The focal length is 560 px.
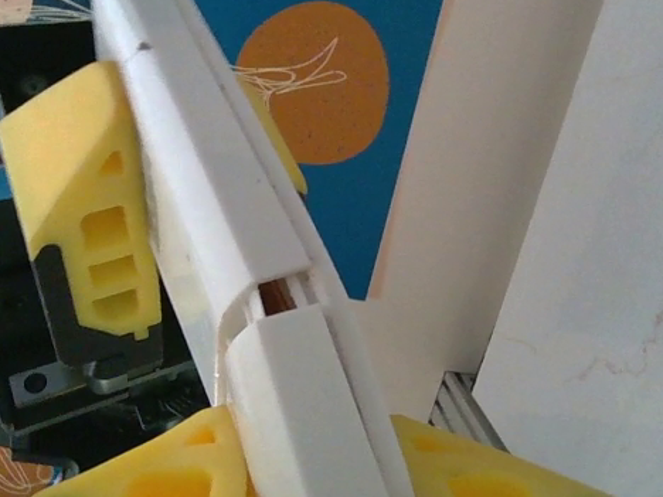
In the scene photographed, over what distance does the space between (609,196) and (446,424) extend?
34.8cm

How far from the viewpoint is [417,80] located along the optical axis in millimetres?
580

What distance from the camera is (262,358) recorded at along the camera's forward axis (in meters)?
0.065

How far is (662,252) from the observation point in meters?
0.394

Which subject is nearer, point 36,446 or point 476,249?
point 36,446

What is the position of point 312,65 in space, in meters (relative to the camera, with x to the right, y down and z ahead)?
(-0.020, -0.185, 0.561)

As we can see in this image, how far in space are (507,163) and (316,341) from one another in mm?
602

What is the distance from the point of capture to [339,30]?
553mm

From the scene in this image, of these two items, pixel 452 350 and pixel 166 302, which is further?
pixel 452 350

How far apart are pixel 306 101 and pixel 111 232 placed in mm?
478

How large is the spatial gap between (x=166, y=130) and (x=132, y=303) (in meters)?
0.063

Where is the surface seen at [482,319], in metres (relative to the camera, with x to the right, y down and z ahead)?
(0.185, 0.087, 0.687)

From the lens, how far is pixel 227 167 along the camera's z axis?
0.258 feet

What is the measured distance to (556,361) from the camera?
49.0 centimetres

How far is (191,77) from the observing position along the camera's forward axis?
0.088 metres

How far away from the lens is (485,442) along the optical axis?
589 mm

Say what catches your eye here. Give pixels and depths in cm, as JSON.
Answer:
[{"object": "coppery battery", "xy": [282, 298], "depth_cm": 7.1}, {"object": "battery cover", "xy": [310, 428], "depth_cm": 6.2}]
